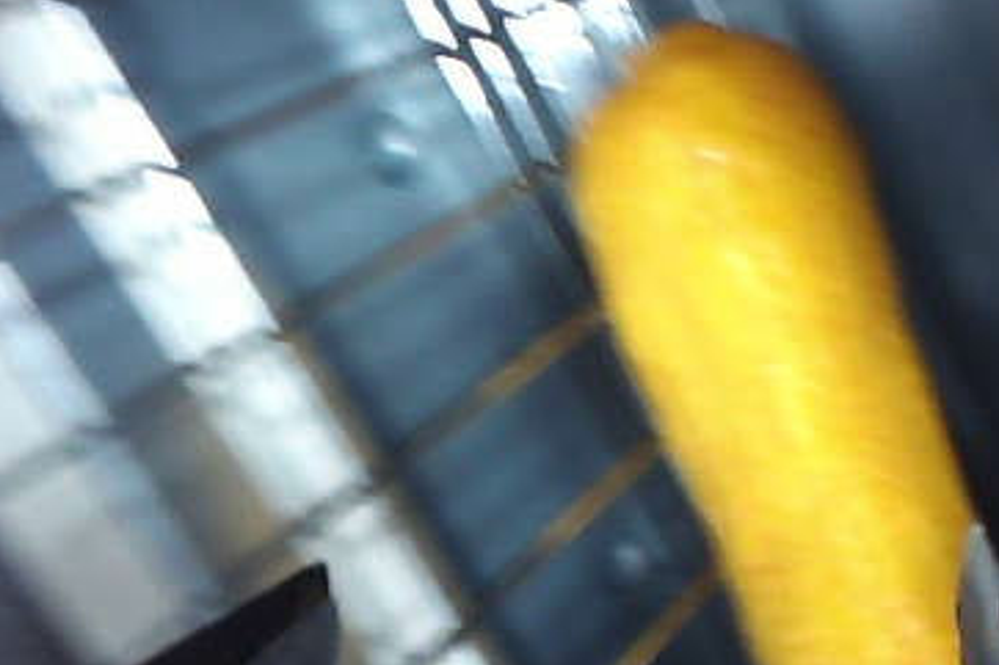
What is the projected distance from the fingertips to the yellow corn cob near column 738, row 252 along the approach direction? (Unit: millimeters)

Estimated 58 mm.

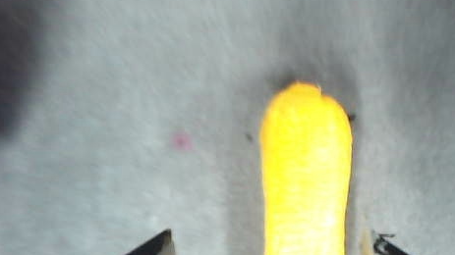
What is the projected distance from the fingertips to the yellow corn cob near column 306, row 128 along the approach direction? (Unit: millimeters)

Estimated 66 mm.

